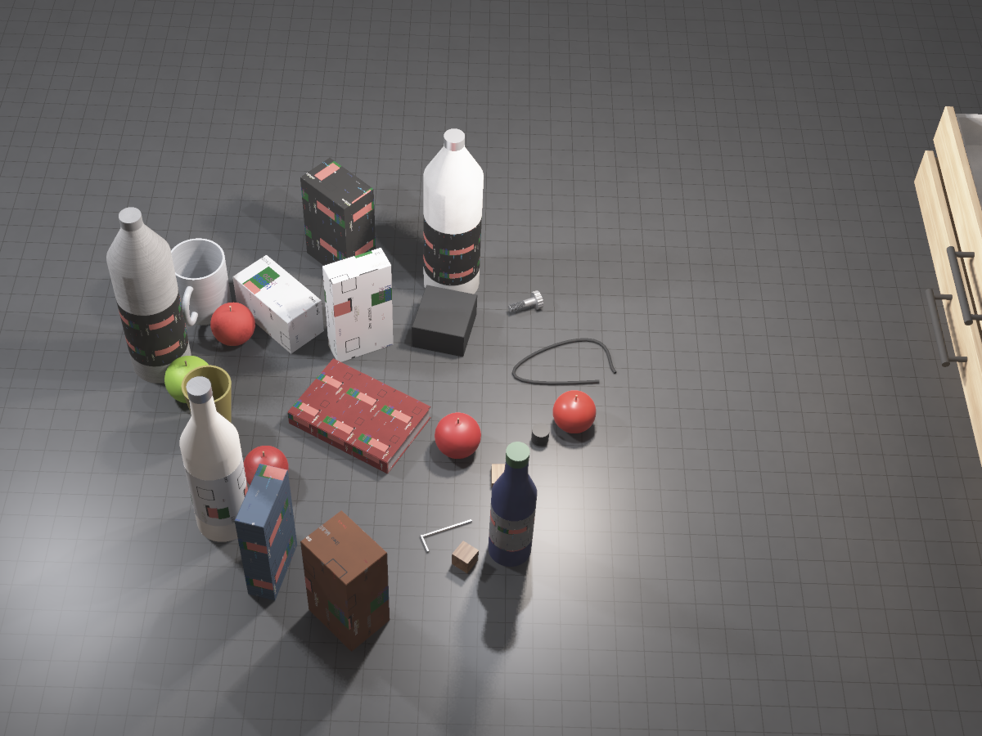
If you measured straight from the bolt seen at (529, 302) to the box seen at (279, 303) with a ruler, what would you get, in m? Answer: 0.39
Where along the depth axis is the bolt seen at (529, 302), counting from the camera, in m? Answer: 2.30
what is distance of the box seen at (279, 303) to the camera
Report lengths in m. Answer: 2.21
